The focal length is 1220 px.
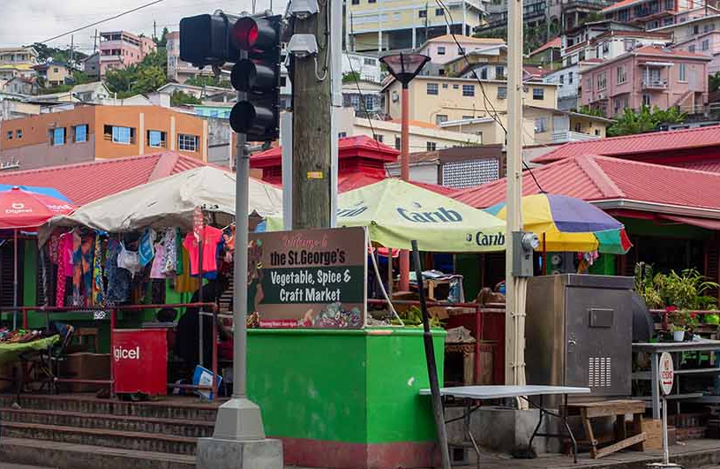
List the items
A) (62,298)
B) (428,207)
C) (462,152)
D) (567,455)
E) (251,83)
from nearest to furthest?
1. (251,83)
2. (567,455)
3. (428,207)
4. (62,298)
5. (462,152)

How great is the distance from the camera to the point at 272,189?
64.0ft

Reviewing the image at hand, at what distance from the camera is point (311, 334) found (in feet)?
39.5

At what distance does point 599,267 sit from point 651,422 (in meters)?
7.62

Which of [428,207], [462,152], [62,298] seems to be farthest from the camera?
[462,152]

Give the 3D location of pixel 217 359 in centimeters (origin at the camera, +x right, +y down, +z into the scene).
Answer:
(-192, 168, 1636)

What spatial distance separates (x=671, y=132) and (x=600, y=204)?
40.6 feet

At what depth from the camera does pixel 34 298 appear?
887 inches

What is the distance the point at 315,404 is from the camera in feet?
39.4

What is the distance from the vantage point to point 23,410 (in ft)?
55.2

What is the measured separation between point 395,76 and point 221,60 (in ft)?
39.1

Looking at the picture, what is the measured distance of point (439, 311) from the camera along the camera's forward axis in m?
14.6

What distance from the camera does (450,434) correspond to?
13.0 meters

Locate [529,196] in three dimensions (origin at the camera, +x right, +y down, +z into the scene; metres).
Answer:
(2.27, -0.50, 16.58)

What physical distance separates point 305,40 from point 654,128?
6529 cm

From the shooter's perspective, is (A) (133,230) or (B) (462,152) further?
(B) (462,152)

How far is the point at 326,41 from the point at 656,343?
5415 mm

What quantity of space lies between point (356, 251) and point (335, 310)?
616 mm

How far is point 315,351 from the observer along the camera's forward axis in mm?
12000

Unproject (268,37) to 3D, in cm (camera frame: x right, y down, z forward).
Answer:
(-86, -184, 1153)

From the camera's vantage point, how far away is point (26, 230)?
59.7 feet

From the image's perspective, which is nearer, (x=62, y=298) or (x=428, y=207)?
(x=428, y=207)
